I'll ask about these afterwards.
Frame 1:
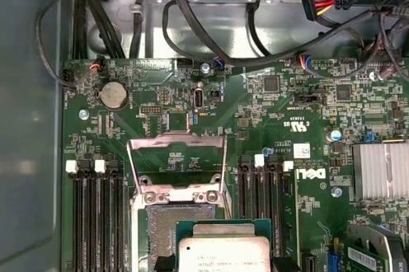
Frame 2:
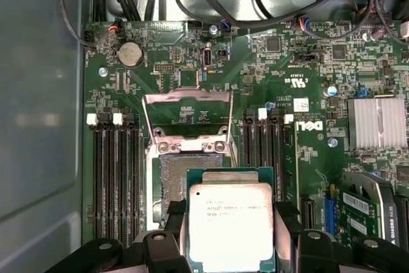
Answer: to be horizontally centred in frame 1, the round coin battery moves right.
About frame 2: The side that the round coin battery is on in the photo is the left.
